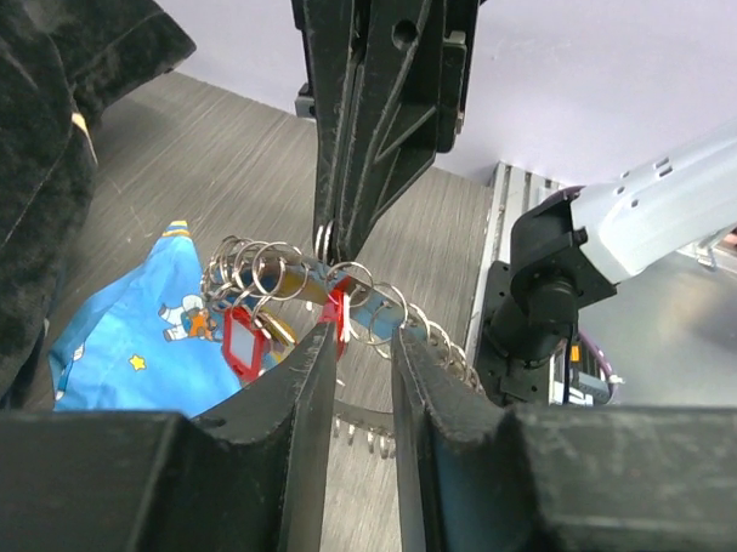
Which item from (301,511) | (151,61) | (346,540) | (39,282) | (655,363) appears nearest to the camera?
(301,511)

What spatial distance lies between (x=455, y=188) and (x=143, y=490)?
0.61m

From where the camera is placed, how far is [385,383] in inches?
16.03

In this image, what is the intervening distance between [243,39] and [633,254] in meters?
0.58

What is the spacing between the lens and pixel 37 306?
279 millimetres

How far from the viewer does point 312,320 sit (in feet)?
1.42

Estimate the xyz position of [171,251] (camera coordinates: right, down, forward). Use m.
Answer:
(-0.178, -0.022, 0.429)

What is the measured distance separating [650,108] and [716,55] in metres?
0.08

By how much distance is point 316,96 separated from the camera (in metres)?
0.17

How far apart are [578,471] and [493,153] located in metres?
0.69

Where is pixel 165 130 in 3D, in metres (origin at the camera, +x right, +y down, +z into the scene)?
(-0.243, -0.174, 0.567)

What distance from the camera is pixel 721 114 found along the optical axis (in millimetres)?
558

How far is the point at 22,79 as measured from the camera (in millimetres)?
307

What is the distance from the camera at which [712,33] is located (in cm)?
50.6

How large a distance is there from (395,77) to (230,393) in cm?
27.7

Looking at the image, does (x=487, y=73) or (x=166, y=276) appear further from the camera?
(x=487, y=73)

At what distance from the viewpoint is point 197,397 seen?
35.2cm

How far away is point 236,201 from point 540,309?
1.084ft

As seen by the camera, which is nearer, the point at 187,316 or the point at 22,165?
the point at 22,165

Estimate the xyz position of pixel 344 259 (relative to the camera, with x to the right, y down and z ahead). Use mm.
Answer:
(-9, -6, 170)

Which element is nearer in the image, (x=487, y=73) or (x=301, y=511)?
(x=301, y=511)

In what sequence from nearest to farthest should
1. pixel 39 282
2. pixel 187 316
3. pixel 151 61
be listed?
pixel 39 282
pixel 187 316
pixel 151 61

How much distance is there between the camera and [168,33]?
0.47 metres
